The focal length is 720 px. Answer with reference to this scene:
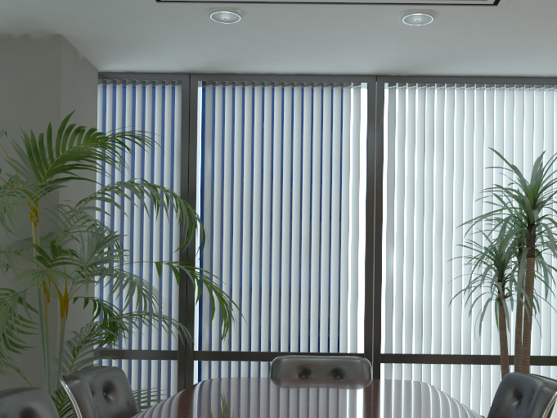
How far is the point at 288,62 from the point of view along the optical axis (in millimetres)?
5739

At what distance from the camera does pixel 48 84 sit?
526 cm

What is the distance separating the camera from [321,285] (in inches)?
234

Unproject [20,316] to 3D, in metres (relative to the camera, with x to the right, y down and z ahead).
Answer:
(-1.64, 0.69, 4.66)

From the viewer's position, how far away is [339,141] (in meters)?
6.03

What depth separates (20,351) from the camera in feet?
16.6

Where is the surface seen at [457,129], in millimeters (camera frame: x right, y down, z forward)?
(1484, -653, 6000)

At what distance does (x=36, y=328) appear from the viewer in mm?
4685

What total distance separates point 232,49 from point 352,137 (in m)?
1.25

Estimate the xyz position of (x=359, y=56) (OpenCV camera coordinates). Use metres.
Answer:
(0.61, -1.14, 5.53)

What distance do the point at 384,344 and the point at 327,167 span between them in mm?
1542

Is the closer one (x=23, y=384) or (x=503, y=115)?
(x=23, y=384)

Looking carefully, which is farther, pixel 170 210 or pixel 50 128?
pixel 170 210

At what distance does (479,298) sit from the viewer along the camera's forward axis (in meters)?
5.80

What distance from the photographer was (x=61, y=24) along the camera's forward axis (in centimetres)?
510

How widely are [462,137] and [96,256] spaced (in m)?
3.15

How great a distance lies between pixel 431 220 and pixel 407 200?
0.85 feet

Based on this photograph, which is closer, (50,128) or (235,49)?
(50,128)

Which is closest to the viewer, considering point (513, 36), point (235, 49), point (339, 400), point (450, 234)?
point (339, 400)

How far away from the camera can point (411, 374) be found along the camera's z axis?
18.9 feet

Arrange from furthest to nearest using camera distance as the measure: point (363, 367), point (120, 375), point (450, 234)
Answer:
point (450, 234) > point (363, 367) > point (120, 375)

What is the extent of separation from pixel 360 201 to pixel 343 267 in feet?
1.86

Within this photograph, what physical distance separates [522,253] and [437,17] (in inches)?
70.6
